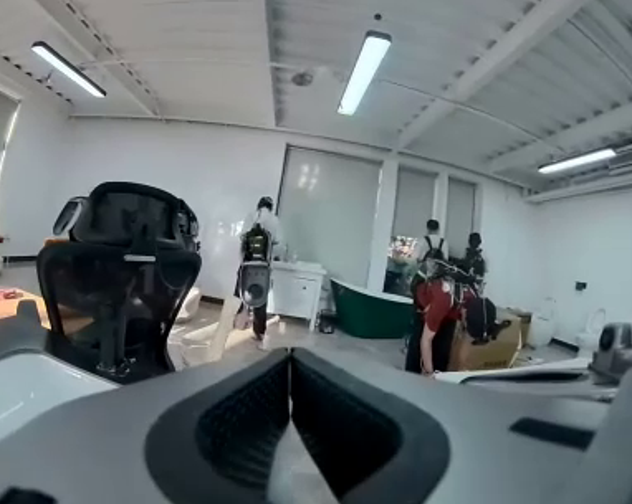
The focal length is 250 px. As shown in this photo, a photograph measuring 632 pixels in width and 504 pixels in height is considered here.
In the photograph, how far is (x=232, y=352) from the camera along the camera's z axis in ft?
7.032

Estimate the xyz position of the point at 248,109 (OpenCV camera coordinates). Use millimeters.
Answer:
(-922, -2007, 3094)

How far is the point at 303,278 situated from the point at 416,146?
2658 millimetres

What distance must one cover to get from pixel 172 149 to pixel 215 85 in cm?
128.4

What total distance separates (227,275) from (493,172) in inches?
182.18

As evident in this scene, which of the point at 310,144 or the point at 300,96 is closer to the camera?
the point at 300,96

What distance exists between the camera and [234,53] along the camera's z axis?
1958 millimetres

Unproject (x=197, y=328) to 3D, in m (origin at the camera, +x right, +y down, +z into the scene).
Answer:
(-1.260, 0.847, 2.486)

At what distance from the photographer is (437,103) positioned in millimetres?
2380

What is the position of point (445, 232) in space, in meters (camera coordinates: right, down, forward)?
(2.149, -0.299, 3.922)

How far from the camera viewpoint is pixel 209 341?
2244mm

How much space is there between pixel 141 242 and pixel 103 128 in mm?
4325

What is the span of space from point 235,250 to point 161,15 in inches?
114.36

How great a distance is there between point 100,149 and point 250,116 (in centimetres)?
258.7

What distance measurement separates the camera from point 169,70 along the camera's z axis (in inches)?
85.70

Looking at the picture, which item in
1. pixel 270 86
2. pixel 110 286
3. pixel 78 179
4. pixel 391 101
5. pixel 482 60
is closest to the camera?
pixel 110 286

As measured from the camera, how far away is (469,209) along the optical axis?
3.991 metres

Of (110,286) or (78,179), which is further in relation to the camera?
(78,179)

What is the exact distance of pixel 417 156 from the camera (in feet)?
12.242

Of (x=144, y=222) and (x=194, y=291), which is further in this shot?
(x=194, y=291)

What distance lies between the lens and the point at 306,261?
3.688 metres

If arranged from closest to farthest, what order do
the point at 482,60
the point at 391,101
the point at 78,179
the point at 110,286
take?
the point at 110,286, the point at 482,60, the point at 391,101, the point at 78,179

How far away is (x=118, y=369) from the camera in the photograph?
0.422m
